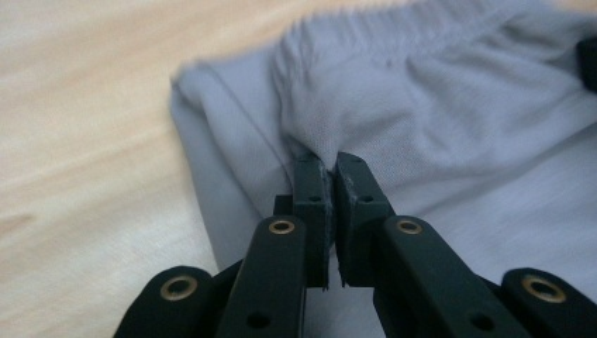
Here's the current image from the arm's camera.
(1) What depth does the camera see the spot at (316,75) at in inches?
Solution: 4.6 inches.
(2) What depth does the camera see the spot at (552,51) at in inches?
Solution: 5.4 inches.
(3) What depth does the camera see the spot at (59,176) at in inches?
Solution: 5.2 inches.
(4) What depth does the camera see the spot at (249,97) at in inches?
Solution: 4.5 inches.
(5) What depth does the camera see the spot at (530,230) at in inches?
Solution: 3.9 inches.
